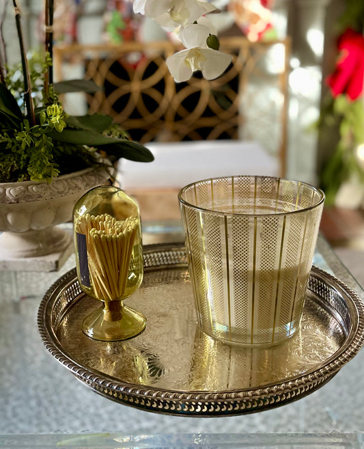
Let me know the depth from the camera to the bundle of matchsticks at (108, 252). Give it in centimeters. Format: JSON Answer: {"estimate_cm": 56.5}
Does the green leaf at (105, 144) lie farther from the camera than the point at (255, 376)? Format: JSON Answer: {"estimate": true}
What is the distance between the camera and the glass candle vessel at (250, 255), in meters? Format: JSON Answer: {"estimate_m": 0.522}
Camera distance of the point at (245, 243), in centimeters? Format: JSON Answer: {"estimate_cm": 51.8}
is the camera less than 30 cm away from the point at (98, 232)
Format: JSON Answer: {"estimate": false}
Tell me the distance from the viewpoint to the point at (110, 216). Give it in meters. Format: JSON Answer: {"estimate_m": 0.584}
